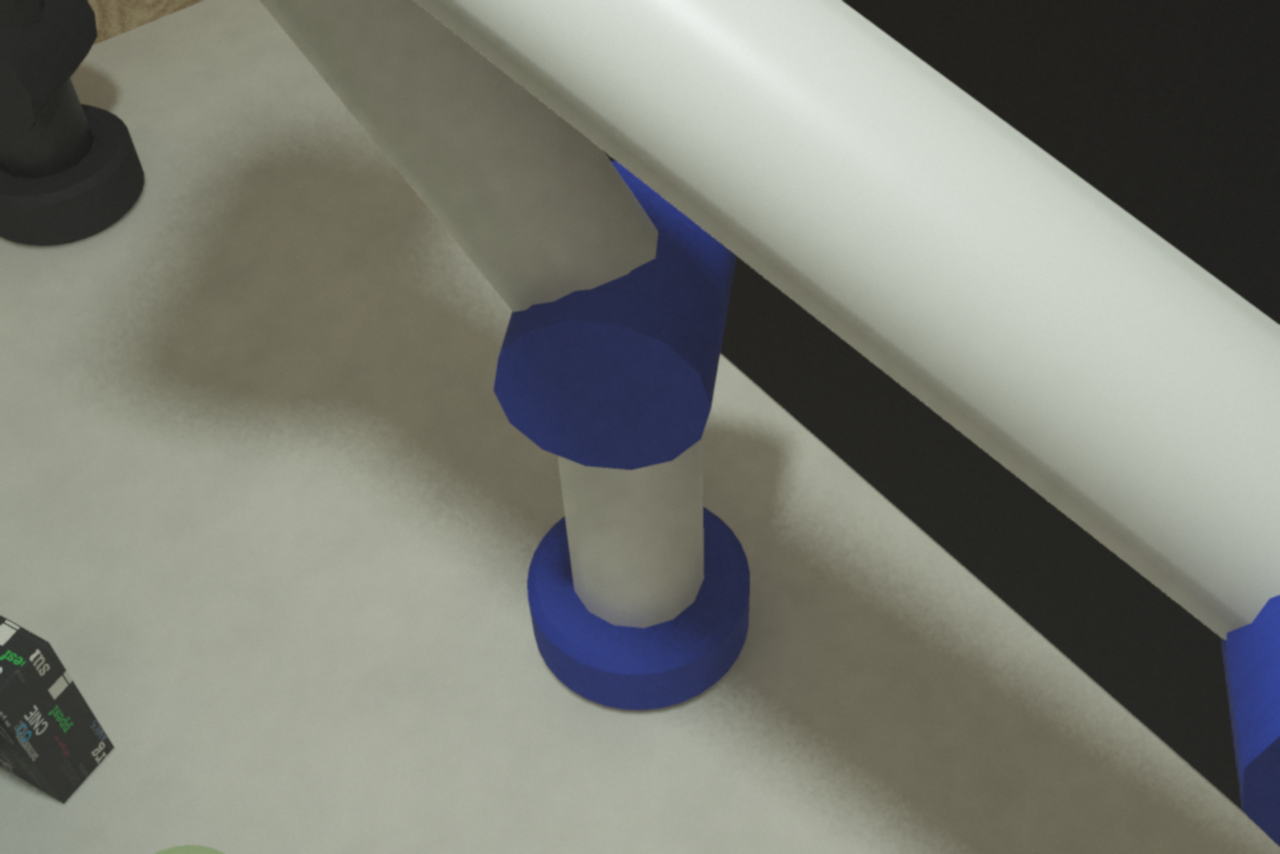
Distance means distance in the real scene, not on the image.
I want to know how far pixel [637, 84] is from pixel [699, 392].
I'd say 18.0 cm.

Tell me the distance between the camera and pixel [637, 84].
Depth: 28.5 cm.

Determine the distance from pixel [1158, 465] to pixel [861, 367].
Best guess: 128.6 cm.

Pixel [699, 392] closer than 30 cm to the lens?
nope

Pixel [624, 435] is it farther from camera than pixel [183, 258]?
nope

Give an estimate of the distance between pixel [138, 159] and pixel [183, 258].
Roughly 7.7 cm in a straight line.

